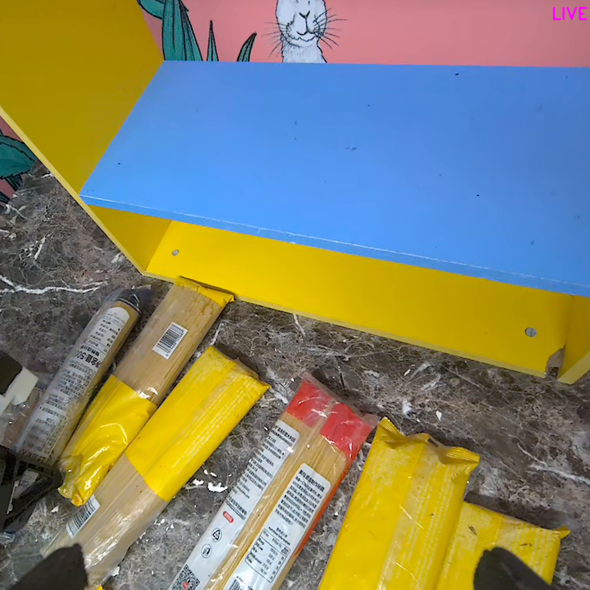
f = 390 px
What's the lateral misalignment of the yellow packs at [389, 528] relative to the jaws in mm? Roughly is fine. Right by 92 mm
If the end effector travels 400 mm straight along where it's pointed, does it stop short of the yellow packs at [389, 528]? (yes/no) No
